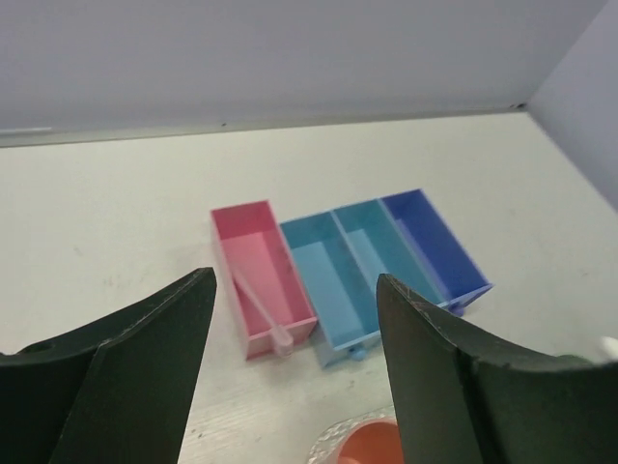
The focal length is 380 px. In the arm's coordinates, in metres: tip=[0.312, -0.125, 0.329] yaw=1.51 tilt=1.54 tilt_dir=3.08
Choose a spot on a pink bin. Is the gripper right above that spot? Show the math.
Pink bin: at (249, 242)
Where the gripper would land: (239, 431)
Offset right in the picture ≈ -0.016 m (measured parallel to the ground, though from here the point appears right of the landing spot)
Offset up in the picture ≈ 0.228 m
Picture right, in the arm's axes = (cos(yaw), sin(yaw)) = (cos(1.51), sin(1.51)) = (0.061, 0.998)
Picture up, in the arm's axes = (-sin(yaw), cos(yaw)) = (-0.998, 0.061)
Move = offset right × picture right + offset up × picture up = -0.016 × (0.061, 0.998) + 0.228 × (-0.998, 0.061) = (-0.229, -0.002) m
Goal = tip + move = (0.312, -0.125) + (-0.229, -0.002) = (0.083, -0.127) m
Distance to move = √((-0.229)² + (-0.002)²) = 0.229 m
Lined up (within 0.02 m)? 0.229 ≥ 0.02, so no
